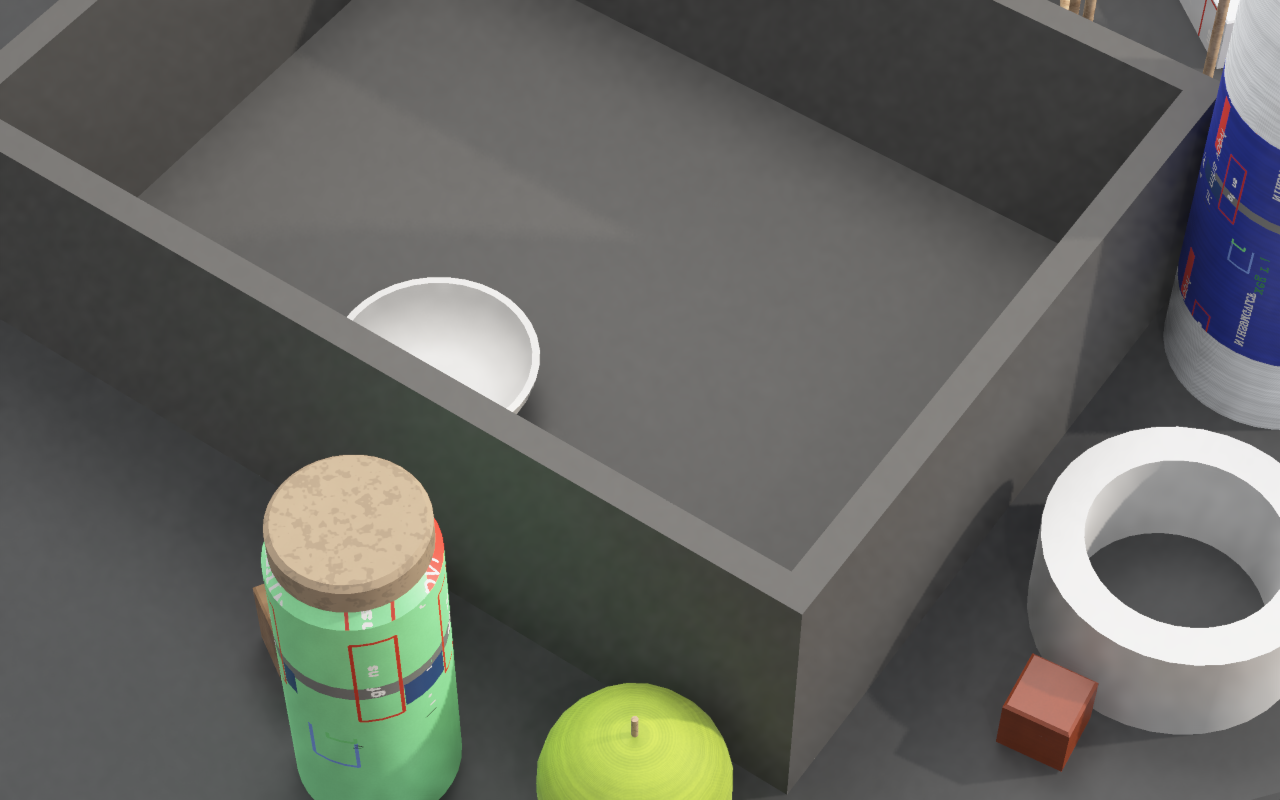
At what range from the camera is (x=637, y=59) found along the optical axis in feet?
4.206

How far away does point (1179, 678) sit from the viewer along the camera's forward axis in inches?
41.05

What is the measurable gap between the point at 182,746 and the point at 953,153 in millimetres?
411

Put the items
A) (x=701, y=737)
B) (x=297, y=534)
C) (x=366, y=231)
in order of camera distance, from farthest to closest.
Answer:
(x=366, y=231) → (x=701, y=737) → (x=297, y=534)

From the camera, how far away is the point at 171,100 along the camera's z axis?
1.218m

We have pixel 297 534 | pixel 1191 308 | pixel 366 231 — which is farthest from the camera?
pixel 366 231

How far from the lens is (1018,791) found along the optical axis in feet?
3.470

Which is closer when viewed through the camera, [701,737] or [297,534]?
[297,534]

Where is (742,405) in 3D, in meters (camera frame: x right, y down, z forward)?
(0.041, 0.002, 1.163)

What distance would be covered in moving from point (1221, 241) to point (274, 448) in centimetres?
37.4

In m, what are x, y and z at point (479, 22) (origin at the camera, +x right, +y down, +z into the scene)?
(-0.072, -0.170, 1.296)

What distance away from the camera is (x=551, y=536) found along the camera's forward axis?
3.383 ft

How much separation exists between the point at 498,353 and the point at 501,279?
48 mm

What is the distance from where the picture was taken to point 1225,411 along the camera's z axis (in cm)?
116.2

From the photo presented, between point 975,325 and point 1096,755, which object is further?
point 975,325

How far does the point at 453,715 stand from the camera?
3.366 feet

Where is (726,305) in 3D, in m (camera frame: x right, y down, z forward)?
(0.036, -0.039, 1.195)

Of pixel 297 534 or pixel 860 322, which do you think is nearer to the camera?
pixel 297 534

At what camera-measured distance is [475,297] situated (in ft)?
3.827

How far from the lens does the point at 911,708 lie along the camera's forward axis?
1.079 metres

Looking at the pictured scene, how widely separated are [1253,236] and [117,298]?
435 mm

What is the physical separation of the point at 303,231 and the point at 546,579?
24.0cm

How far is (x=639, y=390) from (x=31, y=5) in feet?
1.167
